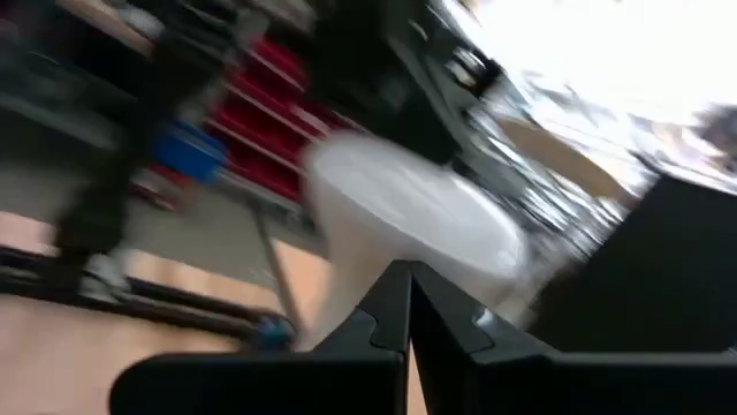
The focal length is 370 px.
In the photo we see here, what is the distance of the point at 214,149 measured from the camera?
9.250 feet

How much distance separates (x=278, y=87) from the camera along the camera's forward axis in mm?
3368

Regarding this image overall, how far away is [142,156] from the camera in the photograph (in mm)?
476

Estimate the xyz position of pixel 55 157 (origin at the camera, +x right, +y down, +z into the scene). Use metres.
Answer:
(-1.818, -0.302, 2.122)

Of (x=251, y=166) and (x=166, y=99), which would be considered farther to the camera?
(x=251, y=166)

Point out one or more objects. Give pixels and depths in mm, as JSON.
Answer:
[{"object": "white globe", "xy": [402, 219], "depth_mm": 119}]

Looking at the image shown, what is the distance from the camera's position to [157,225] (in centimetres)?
226.7

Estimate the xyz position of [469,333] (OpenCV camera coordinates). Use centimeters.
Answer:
(1.7, 2.1, 6.3)

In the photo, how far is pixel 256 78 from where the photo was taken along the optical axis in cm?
328.3

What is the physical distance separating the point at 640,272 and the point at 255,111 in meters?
3.144

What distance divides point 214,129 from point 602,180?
10.408ft

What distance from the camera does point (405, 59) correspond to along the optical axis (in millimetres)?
157

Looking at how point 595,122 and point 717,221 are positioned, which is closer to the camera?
point 717,221

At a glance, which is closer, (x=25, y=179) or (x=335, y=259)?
(x=335, y=259)

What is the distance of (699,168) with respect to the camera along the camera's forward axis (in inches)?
125.50

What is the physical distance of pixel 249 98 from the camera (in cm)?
330.7

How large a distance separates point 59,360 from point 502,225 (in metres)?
0.580

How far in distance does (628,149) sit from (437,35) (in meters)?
4.428
